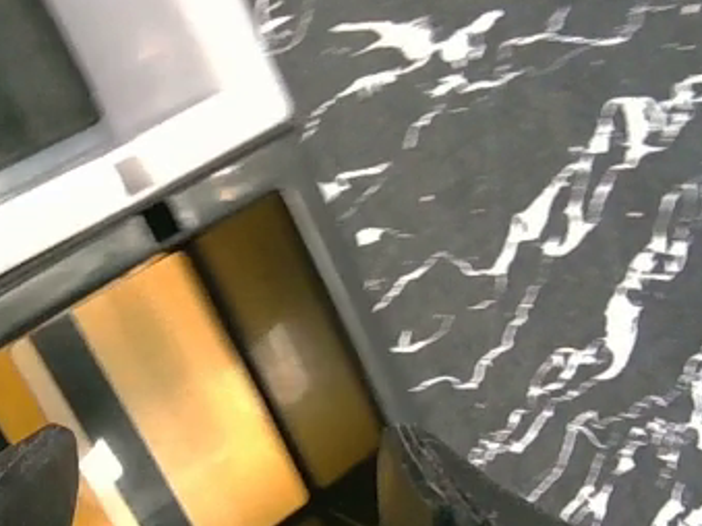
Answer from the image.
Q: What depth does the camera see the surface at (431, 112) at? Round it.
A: Looking through the camera, the surface at (431, 112) is about 28cm away.
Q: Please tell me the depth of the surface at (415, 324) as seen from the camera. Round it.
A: In camera coordinates, the surface at (415, 324) has a depth of 28cm.
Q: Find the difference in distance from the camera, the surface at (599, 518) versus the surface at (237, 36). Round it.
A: The distance from the camera to the surface at (599, 518) exceeds that to the surface at (237, 36) by 16cm.
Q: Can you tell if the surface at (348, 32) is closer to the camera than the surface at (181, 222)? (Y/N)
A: N.
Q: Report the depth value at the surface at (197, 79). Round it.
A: The estimated depth of the surface at (197, 79) from the camera is 17cm.
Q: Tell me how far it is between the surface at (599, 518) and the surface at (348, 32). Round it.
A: distance from the surface at (599, 518) to the surface at (348, 32) is roughly 21cm
